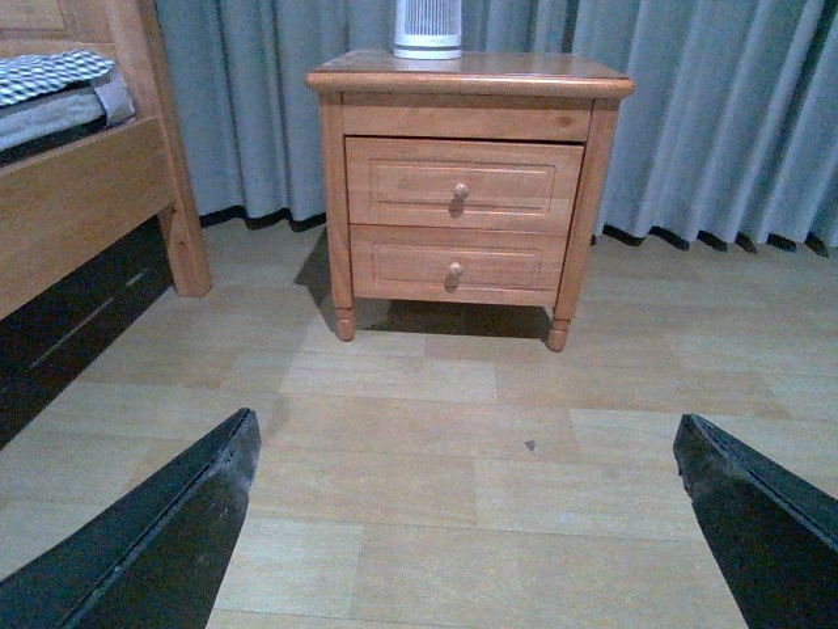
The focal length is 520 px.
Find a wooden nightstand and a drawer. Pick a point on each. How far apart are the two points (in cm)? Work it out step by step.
Wooden nightstand: at (466, 163), depth ≈ 80.0 cm
Drawer: at (402, 182), depth ≈ 81.8 cm
Offset in the image plane ≈ 10.2 cm
Depth offset = 81.8 − 80.0 = 1.8 cm
Distance = √(offset in the image plane² + depth offset²) = √(10.2² + 1.8²) = 10.4 cm
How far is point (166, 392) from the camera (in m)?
0.89
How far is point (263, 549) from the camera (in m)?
0.63
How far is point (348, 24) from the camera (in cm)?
101.2
